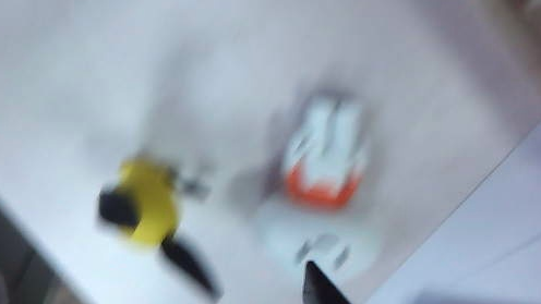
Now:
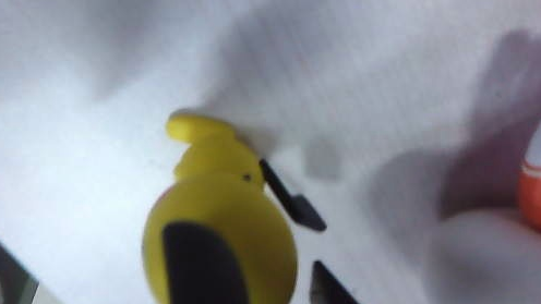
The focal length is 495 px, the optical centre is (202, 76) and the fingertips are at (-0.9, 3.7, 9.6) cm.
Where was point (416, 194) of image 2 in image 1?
[250, 189]
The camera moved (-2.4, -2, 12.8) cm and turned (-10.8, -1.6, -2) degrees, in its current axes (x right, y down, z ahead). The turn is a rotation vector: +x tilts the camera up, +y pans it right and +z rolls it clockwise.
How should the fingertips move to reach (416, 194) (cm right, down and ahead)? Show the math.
Match in image 1: (250, 189)
Lens distortion: small
Without the rotation = (250, 189) rotated by (10.8, 1.6, 2) degrees = (260, 96)
Disparity in x = 260 - 416 = -156 px
Pixels from centre = 260 - 202 = 58 px
Depth = (focal length * move right - pixels from centre * move ahead) / disparity = (495 * (-2.4) - 58 * 12.8) / (-156) = (-1188 - 742.4) / (-156) = -1930.4 / (-156) = 12.4 cm
Right of the camera = (x - centre x) * depth / focal length = (416 - 202) * 12.4 / 495 = 5.4 cm
Down from the camera = (y - centre y) * depth / focal length = (194 - 76) * 12.4 / 495 = 3.0 cm
From the fingertips = (right, down, depth) - fingertips = (5.4, 3.0, 12.4) - (-0.9, 3.7, 9.6) = (6.3, -0.7, 2.8) cm
Between the fingers? no
